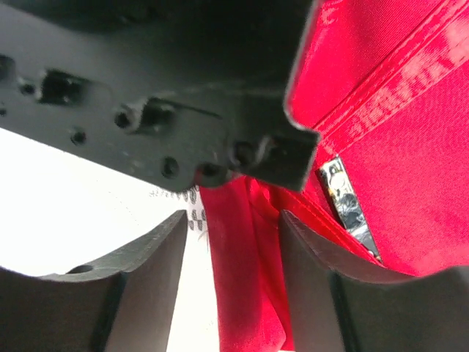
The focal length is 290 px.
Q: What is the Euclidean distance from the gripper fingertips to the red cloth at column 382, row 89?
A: The gap is 9.2 cm.
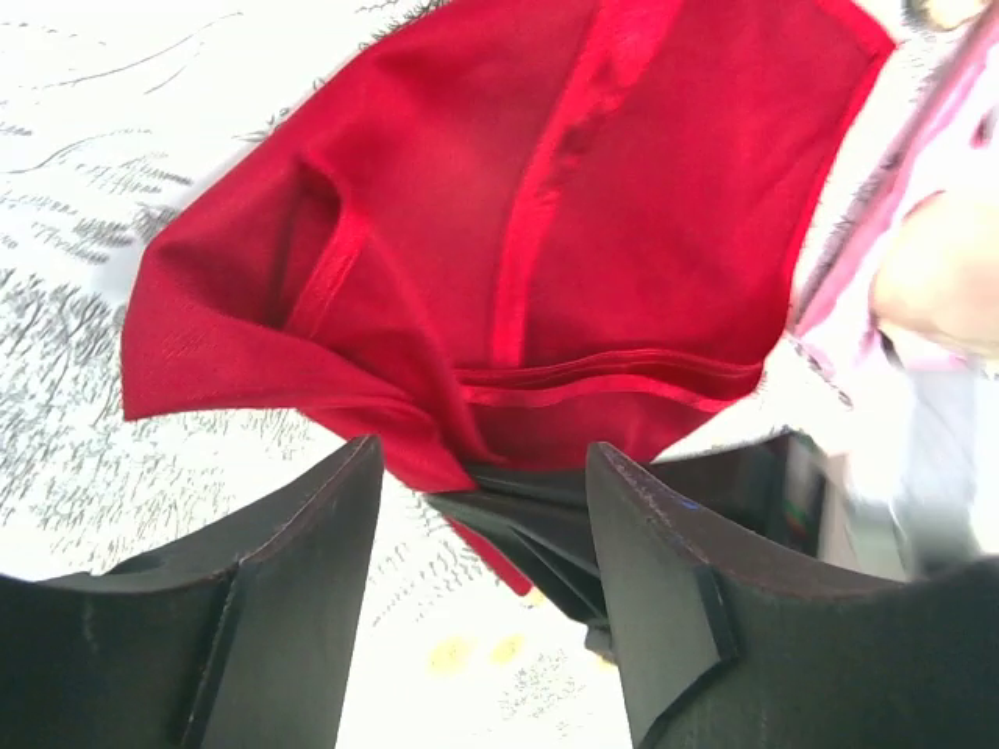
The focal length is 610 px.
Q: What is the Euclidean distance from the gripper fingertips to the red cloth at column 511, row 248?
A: The gap is 9.6 cm.
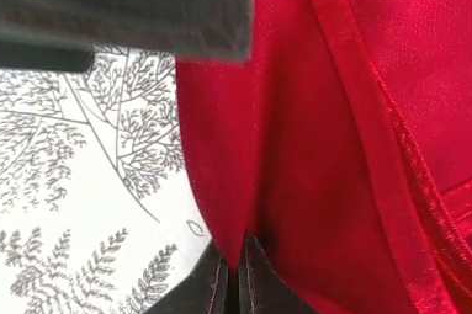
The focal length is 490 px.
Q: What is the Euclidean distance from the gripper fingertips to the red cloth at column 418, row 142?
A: The gap is 6.2 cm.
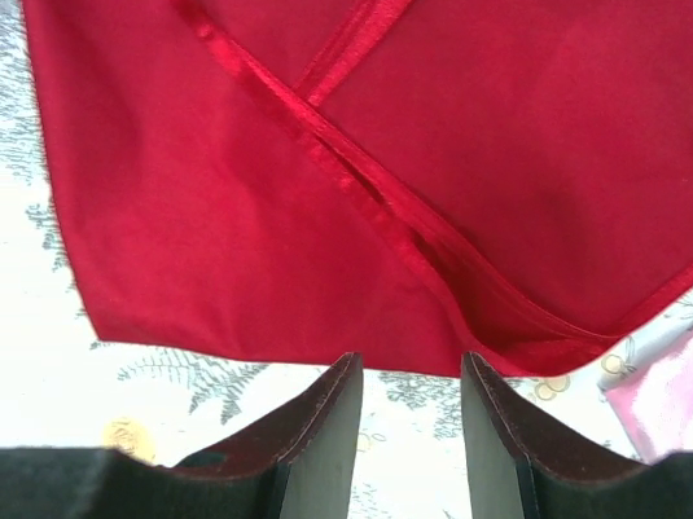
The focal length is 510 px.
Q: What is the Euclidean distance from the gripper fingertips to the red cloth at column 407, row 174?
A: The gap is 10.1 cm.
